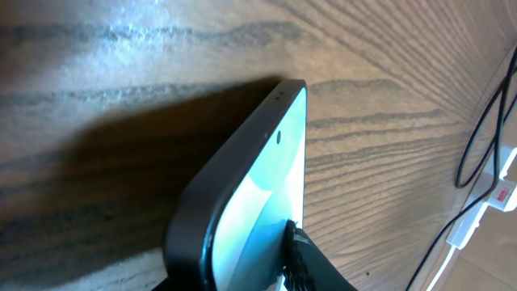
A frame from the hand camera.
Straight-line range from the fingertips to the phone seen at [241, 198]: 47 millimetres.
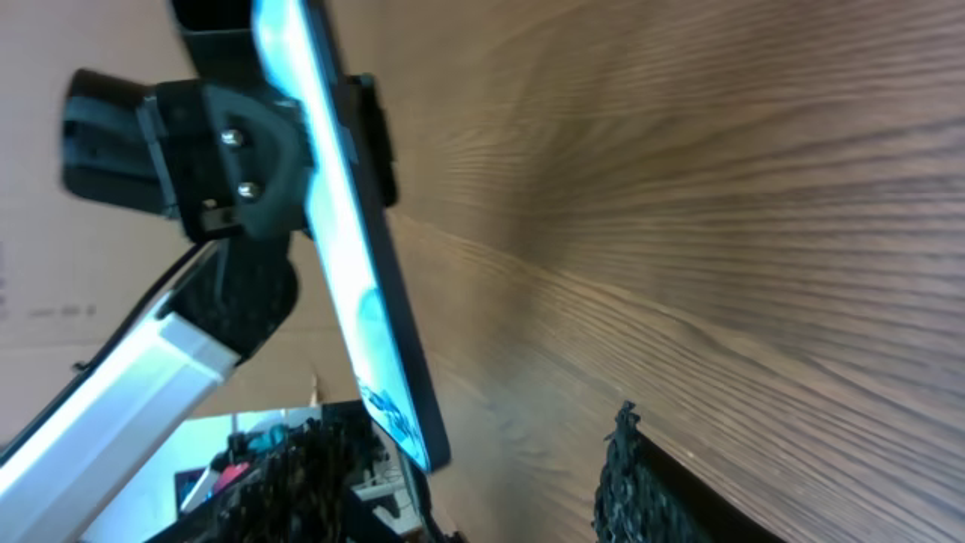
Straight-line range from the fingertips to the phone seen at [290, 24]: 114 millimetres.
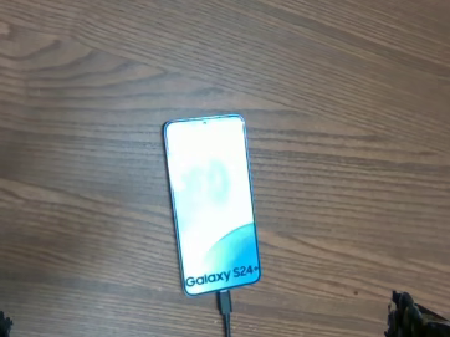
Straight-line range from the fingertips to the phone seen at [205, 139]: 273 millimetres.
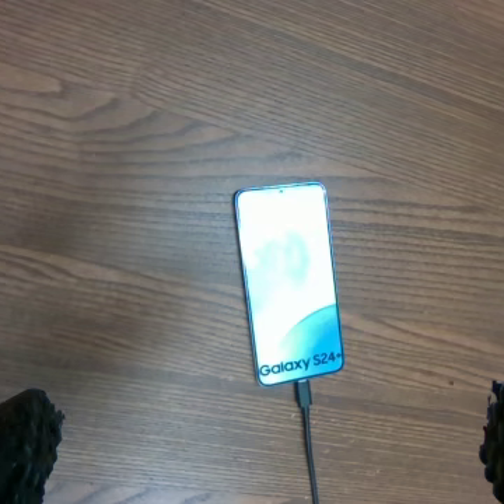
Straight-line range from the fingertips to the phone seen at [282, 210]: 273 millimetres.
